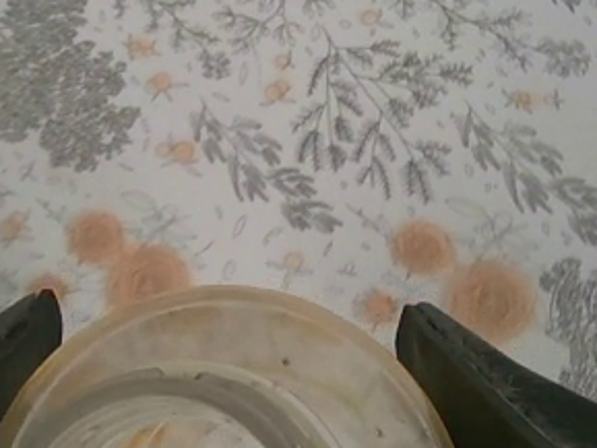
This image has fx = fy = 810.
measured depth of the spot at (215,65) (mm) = 465
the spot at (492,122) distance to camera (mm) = 434
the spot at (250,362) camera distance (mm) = 101
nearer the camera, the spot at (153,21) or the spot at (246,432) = spot at (246,432)
